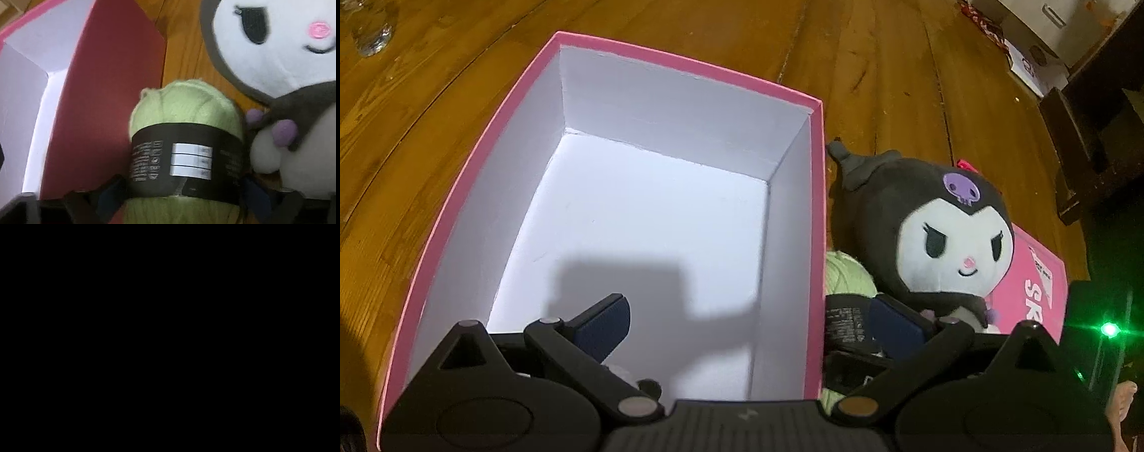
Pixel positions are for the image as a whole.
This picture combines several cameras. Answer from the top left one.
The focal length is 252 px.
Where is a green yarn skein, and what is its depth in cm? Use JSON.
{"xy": [186, 107], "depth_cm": 13.7}
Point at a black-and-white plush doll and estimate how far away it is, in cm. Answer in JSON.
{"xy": [319, 40], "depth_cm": 9.3}
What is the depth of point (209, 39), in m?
0.139
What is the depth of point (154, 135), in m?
0.133
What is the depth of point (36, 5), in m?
0.493
